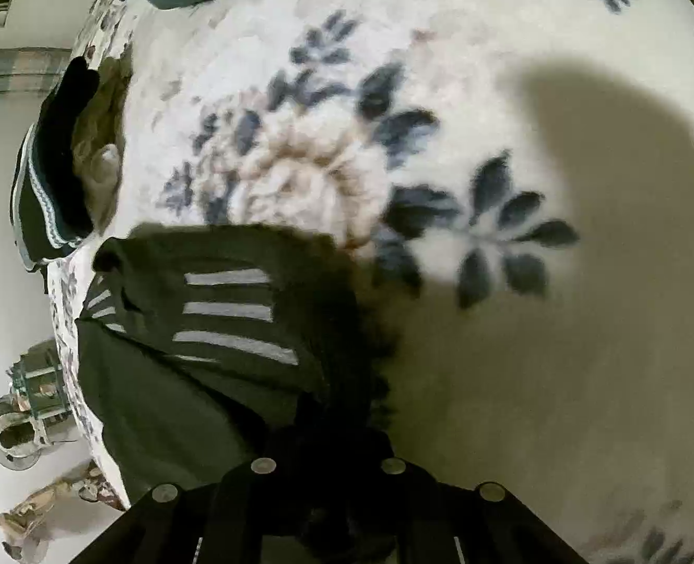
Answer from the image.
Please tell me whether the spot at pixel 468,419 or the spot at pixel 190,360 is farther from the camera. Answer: That would be the spot at pixel 190,360.
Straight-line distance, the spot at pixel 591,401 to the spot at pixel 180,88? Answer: Around 347 mm.
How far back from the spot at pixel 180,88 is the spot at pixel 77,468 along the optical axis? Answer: 1174 mm more distance.
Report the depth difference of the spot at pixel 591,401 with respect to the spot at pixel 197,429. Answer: Just about -125 mm.
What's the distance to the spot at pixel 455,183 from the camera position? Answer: That's 121 mm.
